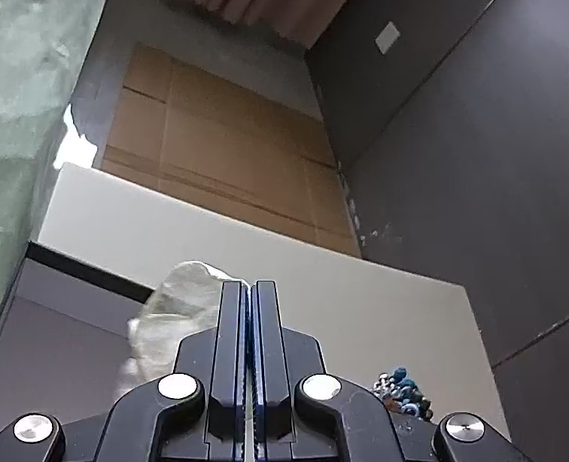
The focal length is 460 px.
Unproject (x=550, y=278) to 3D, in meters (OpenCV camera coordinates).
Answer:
(0.478, 0.097, 0.734)

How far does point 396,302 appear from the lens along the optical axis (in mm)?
424

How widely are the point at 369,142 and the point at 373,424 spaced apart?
4.139 ft

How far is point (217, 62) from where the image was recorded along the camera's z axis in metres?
1.384

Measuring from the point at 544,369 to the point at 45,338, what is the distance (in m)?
0.769

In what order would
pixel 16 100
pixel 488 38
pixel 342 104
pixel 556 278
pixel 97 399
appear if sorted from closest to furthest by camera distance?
pixel 97 399
pixel 16 100
pixel 556 278
pixel 488 38
pixel 342 104

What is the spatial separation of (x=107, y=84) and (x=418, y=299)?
0.925 meters

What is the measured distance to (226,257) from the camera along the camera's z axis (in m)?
0.341

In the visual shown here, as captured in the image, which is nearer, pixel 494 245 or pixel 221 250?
pixel 221 250

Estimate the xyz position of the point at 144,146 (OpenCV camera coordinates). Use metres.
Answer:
(-0.314, -0.187, 0.993)

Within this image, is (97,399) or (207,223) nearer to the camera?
(97,399)

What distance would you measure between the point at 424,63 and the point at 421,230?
462 mm

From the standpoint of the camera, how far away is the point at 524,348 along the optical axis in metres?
0.740

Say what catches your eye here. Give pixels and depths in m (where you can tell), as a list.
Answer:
- blue bracelet (403,393)
- crumpled clear plastic bag (178,314)
- box (61,351): 0.225 m

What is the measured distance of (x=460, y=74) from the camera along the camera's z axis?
3.386 feet

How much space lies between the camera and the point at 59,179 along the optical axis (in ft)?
0.952

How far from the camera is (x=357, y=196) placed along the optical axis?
4.180ft

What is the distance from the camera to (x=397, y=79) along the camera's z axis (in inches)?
48.75
